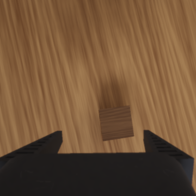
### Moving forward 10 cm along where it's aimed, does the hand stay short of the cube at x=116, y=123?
No

